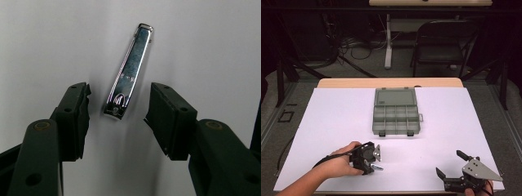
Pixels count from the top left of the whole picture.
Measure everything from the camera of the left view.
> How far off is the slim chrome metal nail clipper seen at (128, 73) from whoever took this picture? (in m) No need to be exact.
Estimated at 0.10 metres.
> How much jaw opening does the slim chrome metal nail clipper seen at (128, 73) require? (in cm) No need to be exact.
Something like 1 centimetre.
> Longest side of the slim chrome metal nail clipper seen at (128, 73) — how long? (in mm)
Roughly 56 millimetres at its longest.
